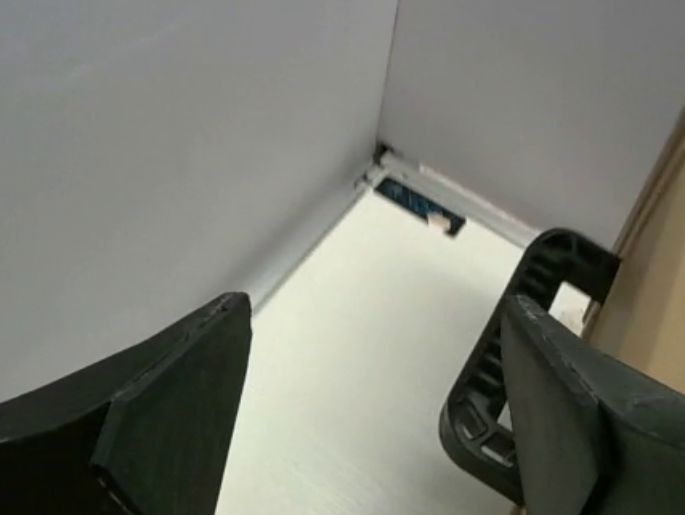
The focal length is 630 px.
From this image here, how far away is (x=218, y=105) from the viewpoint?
44.7 centimetres

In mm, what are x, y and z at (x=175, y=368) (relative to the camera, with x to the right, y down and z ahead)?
(-27, 18, 104)

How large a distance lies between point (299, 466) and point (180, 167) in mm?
273

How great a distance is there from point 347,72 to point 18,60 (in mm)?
348

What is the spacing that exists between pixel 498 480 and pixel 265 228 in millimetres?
417

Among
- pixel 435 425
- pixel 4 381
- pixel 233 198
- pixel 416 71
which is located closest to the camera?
pixel 4 381

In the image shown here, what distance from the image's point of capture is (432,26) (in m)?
0.61

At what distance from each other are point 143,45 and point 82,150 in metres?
0.07

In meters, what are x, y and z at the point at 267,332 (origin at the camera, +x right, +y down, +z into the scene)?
(-0.072, 0.072, 0.620)

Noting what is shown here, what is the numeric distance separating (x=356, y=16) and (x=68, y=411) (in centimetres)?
52.4

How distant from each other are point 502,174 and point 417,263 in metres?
0.14

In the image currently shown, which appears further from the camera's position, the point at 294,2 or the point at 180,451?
the point at 294,2

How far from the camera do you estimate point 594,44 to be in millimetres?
524

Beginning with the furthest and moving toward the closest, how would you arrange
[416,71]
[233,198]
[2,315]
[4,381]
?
[416,71] > [233,198] > [4,381] > [2,315]

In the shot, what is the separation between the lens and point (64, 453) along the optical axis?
7.2 centimetres

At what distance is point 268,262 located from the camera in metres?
0.67

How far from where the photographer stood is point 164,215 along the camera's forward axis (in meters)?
0.47

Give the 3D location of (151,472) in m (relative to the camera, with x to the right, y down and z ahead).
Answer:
(-0.028, 0.031, 0.096)

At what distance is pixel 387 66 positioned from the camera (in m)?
0.68

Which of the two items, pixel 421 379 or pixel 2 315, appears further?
pixel 421 379

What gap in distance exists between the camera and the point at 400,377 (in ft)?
1.98

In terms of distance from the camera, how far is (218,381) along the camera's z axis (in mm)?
128

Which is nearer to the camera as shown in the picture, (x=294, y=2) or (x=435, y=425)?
(x=294, y=2)
